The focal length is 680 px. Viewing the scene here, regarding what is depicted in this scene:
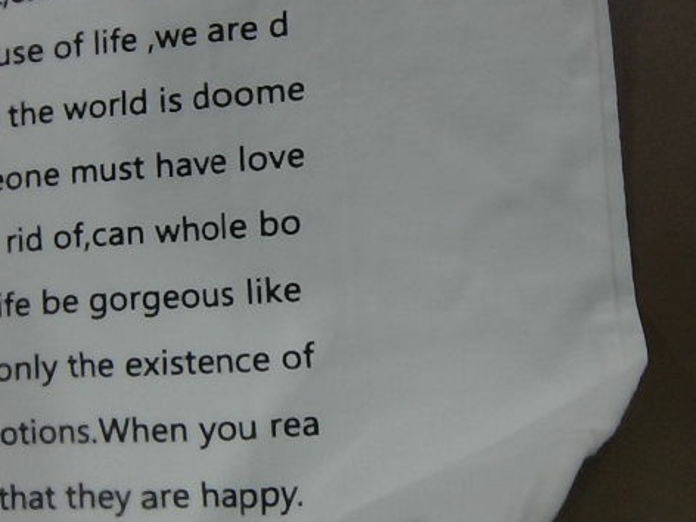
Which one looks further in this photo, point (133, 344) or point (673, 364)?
point (133, 344)

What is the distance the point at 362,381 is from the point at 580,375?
0.229ft

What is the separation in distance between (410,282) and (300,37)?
0.09m

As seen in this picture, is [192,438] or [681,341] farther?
[192,438]

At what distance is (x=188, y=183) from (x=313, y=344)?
69 mm

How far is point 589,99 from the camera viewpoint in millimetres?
211

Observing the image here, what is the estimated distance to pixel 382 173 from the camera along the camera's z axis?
223 millimetres

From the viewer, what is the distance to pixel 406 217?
22.2 centimetres

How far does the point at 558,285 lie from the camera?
0.21 meters

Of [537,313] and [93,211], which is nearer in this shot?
[537,313]

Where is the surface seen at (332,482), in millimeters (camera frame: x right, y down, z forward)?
(-5, 72, 226)

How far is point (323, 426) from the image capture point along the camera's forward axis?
227 mm

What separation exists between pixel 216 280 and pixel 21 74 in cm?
10.2

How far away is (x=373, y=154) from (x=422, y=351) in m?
0.07

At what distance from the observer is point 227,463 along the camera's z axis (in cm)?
23.3

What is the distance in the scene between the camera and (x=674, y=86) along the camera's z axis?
208 mm

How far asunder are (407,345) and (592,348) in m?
0.06

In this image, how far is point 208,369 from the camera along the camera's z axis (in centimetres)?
23.4

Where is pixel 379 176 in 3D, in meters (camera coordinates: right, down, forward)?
(0.010, -0.028, 0.224)

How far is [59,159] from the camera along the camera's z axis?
0.24 meters

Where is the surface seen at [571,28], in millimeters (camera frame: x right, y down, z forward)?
(72, -75, 211)
